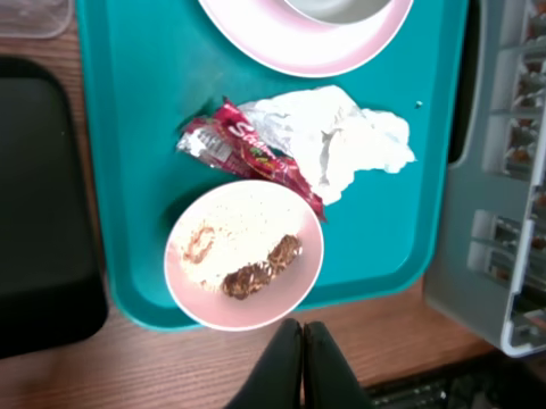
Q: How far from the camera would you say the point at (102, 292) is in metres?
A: Approximately 0.292 meters.
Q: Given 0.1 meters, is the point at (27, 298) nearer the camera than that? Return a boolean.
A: False
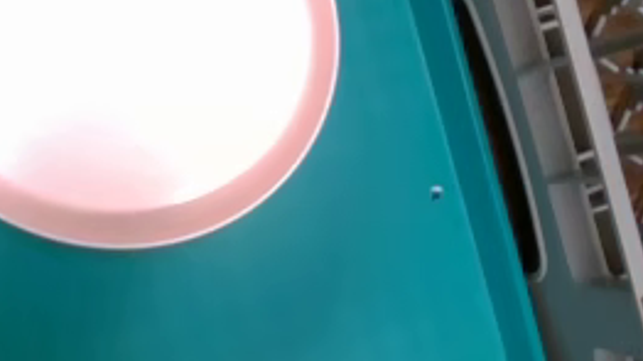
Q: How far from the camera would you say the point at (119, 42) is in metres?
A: Approximately 0.373 meters.
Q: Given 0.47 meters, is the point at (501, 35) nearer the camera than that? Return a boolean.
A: True
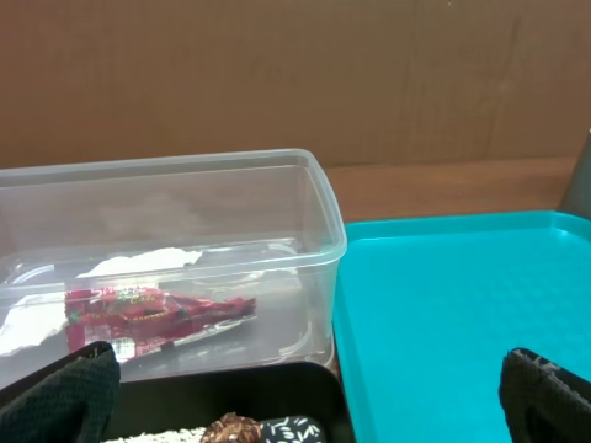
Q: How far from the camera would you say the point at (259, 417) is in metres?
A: Approximately 0.259 meters.
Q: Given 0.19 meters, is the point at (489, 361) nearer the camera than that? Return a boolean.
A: False
